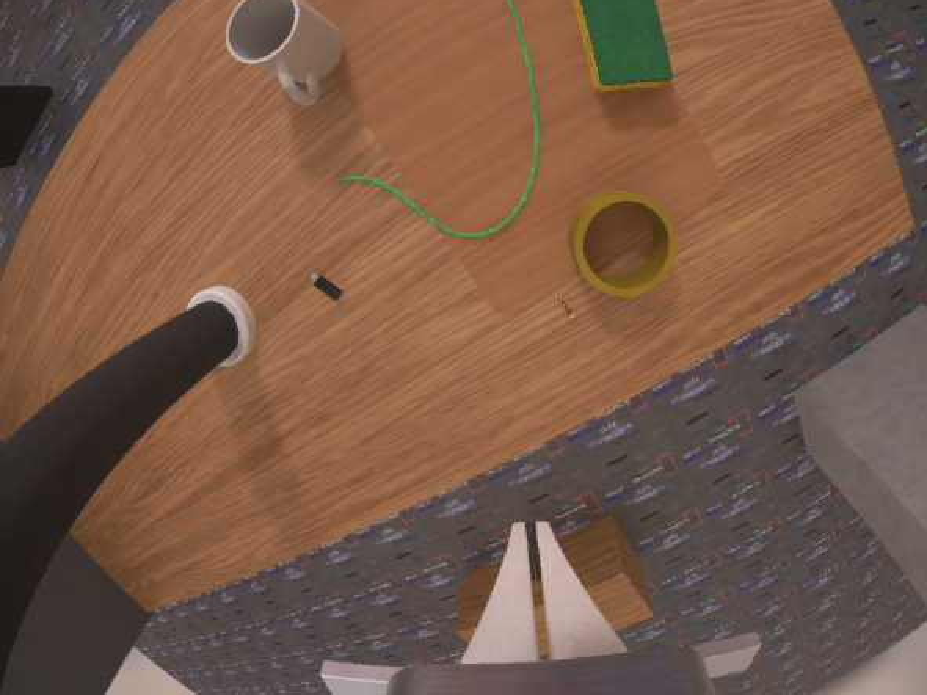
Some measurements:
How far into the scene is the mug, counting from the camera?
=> I'd say 11.8 inches.
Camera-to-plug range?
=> It's roughly 17.0 inches from the lens.
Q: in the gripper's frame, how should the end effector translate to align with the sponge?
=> That's 3.7 inches right and 10.4 inches up.
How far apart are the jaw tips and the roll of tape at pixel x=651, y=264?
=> approx 12.0 inches
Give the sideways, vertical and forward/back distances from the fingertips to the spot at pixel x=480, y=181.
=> 1.0 inches left, 5.3 inches up and 11.5 inches forward from the fingertips.
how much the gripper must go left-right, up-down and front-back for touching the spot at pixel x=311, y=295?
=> The fingertips need to go 7.9 inches left, 1.1 inches up and 11.9 inches forward.
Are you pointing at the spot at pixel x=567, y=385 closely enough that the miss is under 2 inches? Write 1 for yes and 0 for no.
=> 0
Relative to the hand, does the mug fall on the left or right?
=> For the mug, it's left.
